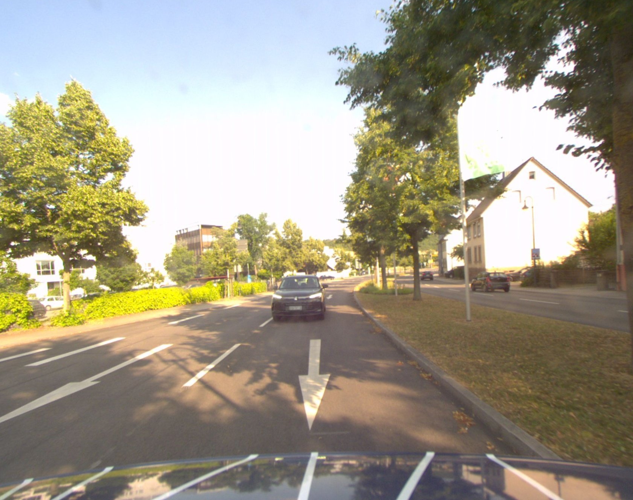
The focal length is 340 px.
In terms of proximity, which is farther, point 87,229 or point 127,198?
point 127,198

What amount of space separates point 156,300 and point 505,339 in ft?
53.2

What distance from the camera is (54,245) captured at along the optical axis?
1140 centimetres

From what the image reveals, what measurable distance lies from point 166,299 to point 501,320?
16201 millimetres

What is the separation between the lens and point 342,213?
52.1 ft

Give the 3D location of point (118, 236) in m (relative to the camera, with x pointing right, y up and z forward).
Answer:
(-8.63, 0.56, 14.99)

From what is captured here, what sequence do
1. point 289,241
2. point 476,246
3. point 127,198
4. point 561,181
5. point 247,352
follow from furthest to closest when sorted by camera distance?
1. point 289,241
2. point 476,246
3. point 561,181
4. point 127,198
5. point 247,352

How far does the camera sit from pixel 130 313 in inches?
628

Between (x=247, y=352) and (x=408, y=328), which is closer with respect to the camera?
(x=247, y=352)

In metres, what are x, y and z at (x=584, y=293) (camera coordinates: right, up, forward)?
(15.07, -2.52, 19.17)

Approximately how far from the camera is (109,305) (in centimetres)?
1498

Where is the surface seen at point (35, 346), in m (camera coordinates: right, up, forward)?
(-7.83, -2.70, 9.30)

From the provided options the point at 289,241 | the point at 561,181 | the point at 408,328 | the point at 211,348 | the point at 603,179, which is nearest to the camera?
the point at 603,179

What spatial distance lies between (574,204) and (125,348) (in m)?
40.7

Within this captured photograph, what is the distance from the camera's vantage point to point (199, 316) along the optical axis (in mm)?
15402

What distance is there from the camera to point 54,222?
11841mm

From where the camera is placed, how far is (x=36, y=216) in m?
12.5

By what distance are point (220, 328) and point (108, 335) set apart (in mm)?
3490

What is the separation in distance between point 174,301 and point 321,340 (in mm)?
13174

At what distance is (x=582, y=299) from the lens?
56.5ft

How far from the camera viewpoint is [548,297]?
1886 centimetres

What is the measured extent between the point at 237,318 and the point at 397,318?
6692 millimetres
